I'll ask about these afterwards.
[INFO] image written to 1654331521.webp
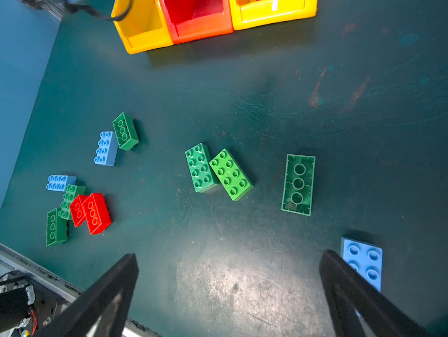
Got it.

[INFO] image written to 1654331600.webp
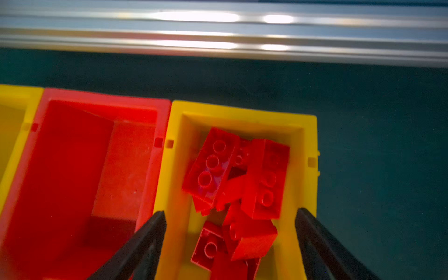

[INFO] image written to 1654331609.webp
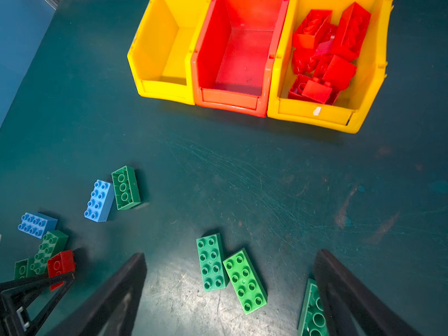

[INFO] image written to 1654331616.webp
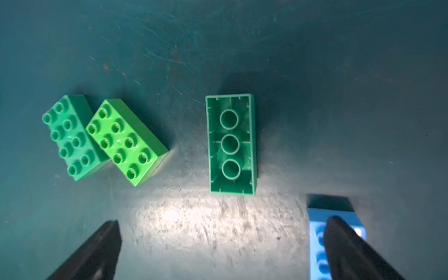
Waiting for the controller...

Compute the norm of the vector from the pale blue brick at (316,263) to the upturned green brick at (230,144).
8.7 centimetres
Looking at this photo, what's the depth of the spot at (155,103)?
19.0 centimetres
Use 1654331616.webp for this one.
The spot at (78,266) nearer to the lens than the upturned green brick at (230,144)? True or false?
true
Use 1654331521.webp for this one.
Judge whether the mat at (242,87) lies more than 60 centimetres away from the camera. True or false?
false
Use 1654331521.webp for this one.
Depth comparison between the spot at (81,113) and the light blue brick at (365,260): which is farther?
the spot at (81,113)
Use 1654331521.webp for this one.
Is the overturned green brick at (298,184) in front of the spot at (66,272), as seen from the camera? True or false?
true
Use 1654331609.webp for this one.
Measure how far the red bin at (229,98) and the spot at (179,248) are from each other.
23.2 centimetres
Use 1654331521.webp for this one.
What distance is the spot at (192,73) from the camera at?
34.1 centimetres
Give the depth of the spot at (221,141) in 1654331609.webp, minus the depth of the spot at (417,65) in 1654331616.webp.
17.1 centimetres
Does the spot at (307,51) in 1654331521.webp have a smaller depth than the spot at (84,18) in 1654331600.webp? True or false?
false
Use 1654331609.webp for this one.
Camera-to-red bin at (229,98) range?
28.3 centimetres
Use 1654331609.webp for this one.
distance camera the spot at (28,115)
45.6 centimetres
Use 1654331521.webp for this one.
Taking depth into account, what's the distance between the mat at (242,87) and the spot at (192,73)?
10.8 centimetres
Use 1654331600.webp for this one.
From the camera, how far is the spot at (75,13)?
16.4 centimetres
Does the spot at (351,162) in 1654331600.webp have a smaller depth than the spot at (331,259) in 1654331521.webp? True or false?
false
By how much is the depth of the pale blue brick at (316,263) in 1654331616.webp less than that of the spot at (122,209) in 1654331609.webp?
15.8 centimetres
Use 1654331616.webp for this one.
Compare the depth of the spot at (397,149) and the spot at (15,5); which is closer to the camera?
the spot at (397,149)
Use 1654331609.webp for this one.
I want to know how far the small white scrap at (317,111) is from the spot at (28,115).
64.4 centimetres
